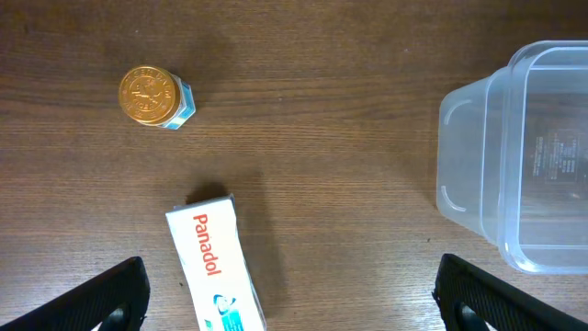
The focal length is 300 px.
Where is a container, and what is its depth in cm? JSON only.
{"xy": [513, 165], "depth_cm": 16.7}
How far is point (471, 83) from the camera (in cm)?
24.4
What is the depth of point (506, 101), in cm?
17.1
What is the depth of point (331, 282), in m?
0.267
